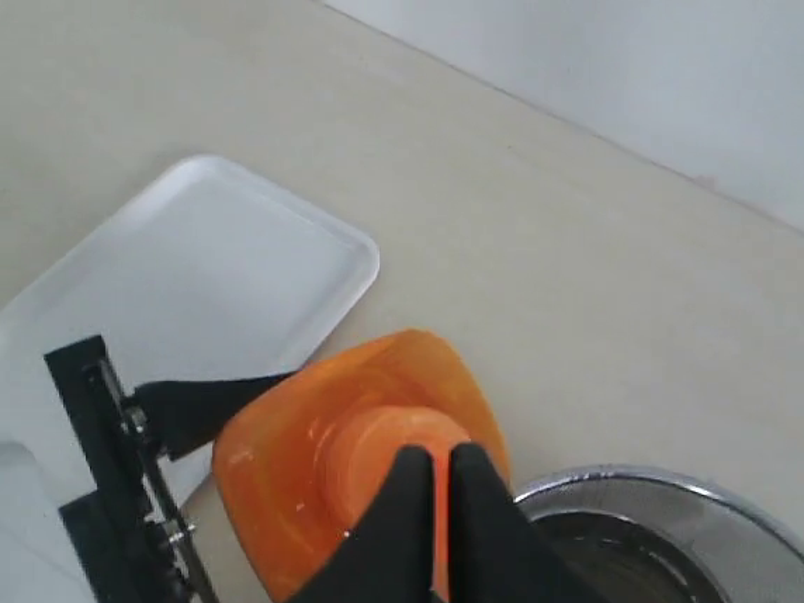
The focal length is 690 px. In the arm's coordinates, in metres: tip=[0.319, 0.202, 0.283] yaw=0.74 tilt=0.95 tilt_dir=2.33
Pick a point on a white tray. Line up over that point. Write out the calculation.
White tray: pixel (218, 274)
Spot straight below the gripper: below the image
Offset right in the image: about -0.168 m
Offset up in the image: about 0.261 m
Image right, in the arm's axes = (cos(yaw), sin(yaw)) = (cos(0.74), sin(0.74)) = (0.738, 0.674)
Image up, in the arm's axes = (-sin(yaw), cos(yaw)) = (-0.674, 0.738)
Move = offset right * image right + offset up * image up = -0.168 * (0.738, 0.674) + 0.261 * (-0.674, 0.738) = (-0.300, 0.079) m
Target = tip + move = (0.319, 0.202) + (-0.300, 0.079) = (0.019, 0.281) m
Distance to move = sqrt((-0.300)^2 + 0.079^2) = 0.310 m
Lined up already (within 0.02 m)? 0.310 >= 0.02, so no
